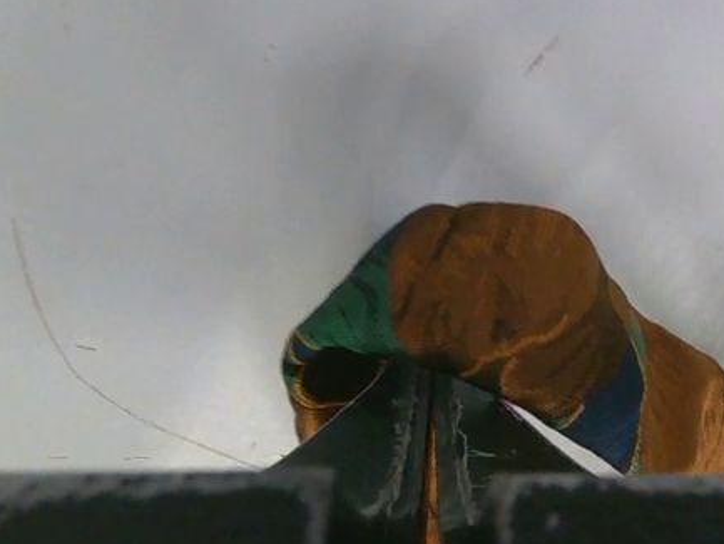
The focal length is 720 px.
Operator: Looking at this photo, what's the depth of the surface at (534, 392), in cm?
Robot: 11.8
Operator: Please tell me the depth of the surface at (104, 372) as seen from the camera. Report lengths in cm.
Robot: 16.1
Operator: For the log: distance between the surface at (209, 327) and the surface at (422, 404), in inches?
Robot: 2.6
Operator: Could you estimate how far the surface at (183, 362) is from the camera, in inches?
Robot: 6.3
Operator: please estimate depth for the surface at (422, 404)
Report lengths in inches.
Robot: 4.1
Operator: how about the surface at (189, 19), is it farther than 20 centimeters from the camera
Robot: No.
